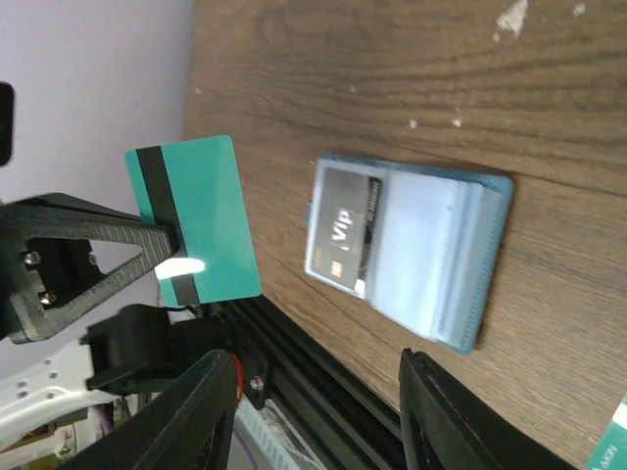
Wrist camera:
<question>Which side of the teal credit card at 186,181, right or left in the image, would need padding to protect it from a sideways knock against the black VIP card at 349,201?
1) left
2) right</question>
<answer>2</answer>
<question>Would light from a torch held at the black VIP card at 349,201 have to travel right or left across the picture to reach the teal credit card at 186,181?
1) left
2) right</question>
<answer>1</answer>
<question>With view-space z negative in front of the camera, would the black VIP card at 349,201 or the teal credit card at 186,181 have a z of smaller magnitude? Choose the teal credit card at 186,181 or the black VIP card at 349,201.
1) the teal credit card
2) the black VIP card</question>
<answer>1</answer>
